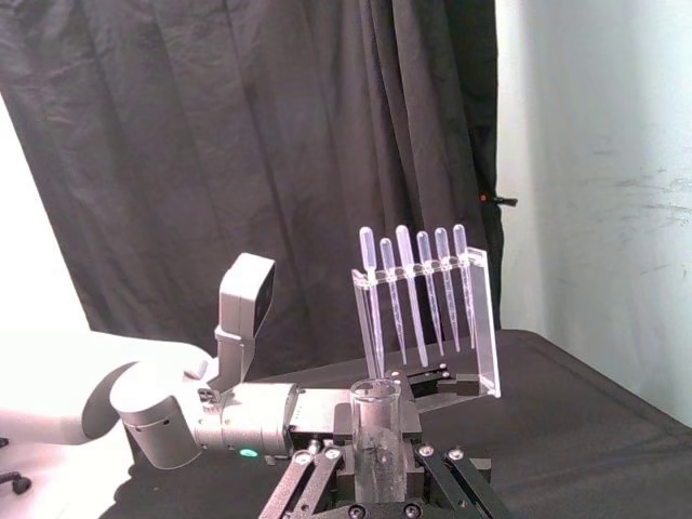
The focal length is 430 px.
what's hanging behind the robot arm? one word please curtain
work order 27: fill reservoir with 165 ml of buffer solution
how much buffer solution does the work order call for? it calls for 165 ml of buffer solution.
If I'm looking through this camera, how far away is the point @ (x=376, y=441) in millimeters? 146 millimetres
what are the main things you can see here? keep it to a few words robot arm, droppers, clear rack, glass tube, black curtain
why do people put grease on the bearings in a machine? grease cuts down friction and wear so the parts turn smoothly and last longer.
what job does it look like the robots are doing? it looks like a lab handling task with a glass tube held in the gripper and a rack of plastic droppers nearby.
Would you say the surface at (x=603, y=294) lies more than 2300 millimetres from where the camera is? No
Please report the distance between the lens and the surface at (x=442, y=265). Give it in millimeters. 515 millimetres
